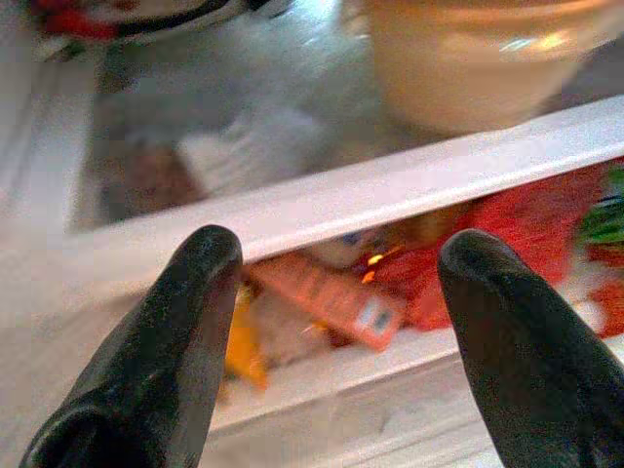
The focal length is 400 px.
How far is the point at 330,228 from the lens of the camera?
0.192 metres

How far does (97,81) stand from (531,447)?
34.1 centimetres

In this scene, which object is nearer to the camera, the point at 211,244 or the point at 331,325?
the point at 211,244

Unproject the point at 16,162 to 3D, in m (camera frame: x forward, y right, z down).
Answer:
(0.201, -0.155, -0.035)

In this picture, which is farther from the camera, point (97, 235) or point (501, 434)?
point (97, 235)

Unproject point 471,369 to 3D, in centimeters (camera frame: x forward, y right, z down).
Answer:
(9.0, 3.4, 3.1)

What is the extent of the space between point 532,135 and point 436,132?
0.168 ft

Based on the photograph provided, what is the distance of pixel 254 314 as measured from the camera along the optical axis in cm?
36.6

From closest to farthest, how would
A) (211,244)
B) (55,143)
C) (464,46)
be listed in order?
(211,244) → (464,46) → (55,143)

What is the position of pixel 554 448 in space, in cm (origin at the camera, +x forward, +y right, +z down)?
(6.1, 3.6, 3.3)

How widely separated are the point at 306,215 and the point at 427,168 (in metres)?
0.068

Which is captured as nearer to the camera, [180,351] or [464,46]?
[180,351]

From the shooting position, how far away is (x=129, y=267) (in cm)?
18.7

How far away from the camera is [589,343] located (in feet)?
0.203

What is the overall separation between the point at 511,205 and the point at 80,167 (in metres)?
0.314

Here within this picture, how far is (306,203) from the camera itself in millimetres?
200

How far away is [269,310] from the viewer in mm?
368

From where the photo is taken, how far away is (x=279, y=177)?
27.0cm

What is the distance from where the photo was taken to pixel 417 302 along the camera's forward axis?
14.91 inches

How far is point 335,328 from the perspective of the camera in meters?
0.364

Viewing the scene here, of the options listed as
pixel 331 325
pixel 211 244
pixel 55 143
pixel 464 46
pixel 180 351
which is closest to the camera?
pixel 180 351

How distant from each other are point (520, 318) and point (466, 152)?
0.159 meters

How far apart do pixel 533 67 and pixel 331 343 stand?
0.933 feet
